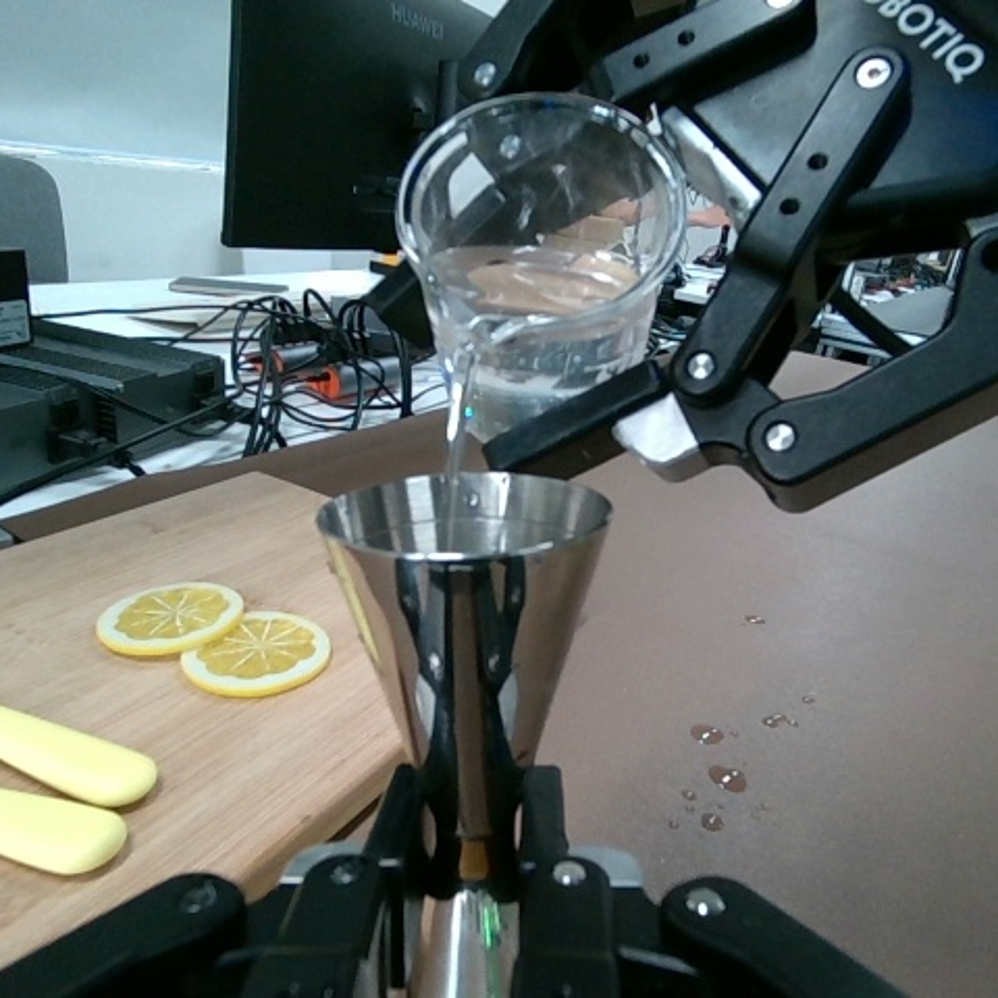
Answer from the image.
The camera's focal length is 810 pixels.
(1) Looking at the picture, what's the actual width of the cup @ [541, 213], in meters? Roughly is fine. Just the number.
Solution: 0.06
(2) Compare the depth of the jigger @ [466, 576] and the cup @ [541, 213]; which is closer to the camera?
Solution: jigger
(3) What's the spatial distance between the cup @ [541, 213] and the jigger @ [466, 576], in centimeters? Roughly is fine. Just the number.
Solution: 10
